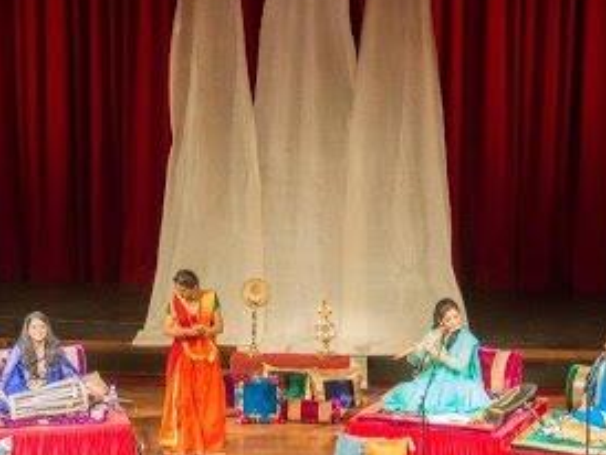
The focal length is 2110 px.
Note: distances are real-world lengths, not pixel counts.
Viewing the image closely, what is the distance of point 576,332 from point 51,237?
404 centimetres

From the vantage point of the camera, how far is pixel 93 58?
15.4m

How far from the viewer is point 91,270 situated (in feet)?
51.9

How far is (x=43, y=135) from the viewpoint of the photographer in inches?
617

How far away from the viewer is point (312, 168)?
569 inches

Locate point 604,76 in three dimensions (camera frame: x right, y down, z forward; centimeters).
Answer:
(214, -107, 1511)

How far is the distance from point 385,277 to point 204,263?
125cm

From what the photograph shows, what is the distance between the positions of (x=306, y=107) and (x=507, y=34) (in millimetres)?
1703

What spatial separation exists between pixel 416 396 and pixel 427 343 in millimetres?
321

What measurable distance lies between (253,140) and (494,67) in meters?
1.94

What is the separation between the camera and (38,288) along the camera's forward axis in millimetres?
15641

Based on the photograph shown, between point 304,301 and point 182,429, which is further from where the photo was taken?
point 304,301

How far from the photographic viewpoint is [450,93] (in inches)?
600

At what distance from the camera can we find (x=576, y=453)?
11074 millimetres

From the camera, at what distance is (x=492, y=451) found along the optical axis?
11578 millimetres

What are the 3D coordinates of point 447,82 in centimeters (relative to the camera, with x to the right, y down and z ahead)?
(104, -104, 1523)

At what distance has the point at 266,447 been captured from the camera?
40.9 feet

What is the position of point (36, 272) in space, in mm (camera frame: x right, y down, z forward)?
(-1998, 339, 15794)

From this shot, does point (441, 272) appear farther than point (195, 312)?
Yes

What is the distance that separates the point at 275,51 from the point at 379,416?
3515mm
